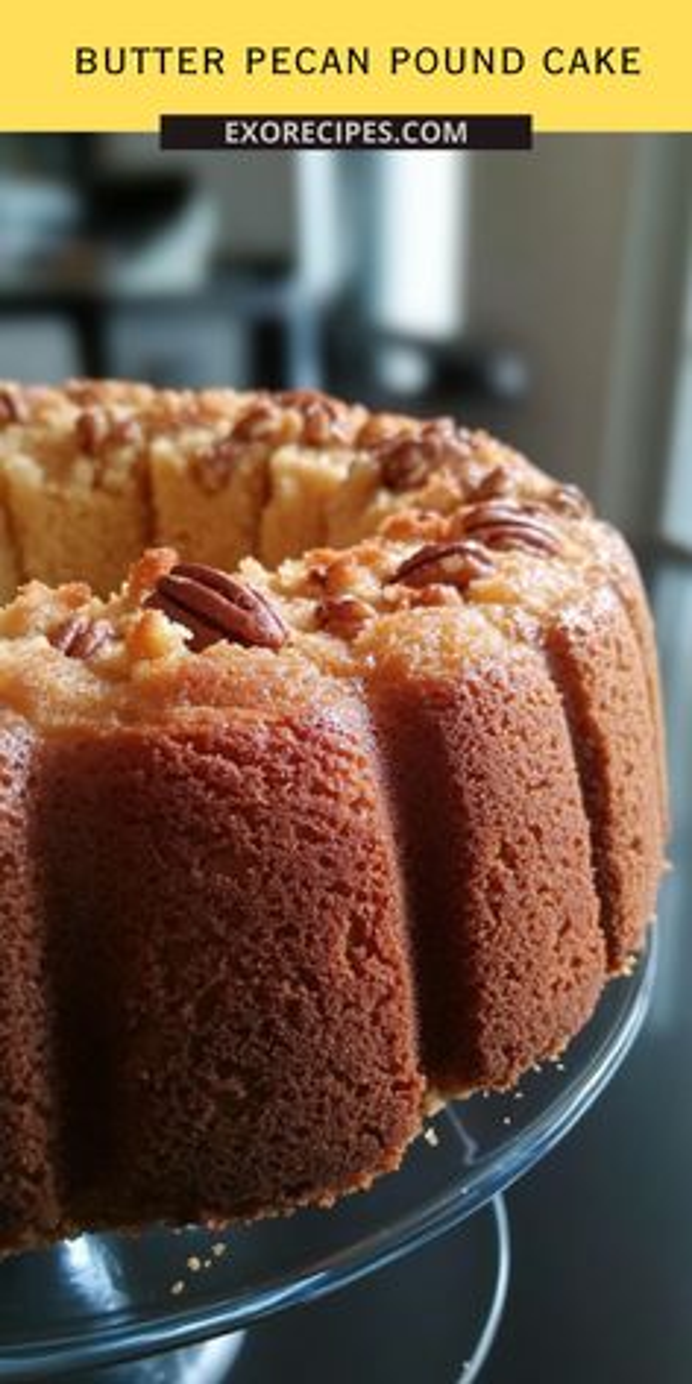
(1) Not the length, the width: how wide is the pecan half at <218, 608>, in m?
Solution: About 0.016m across.
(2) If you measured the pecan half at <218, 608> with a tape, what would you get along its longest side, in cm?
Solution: Maybe 2.7cm.
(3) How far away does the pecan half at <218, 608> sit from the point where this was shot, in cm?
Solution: Depth: 45.3cm.
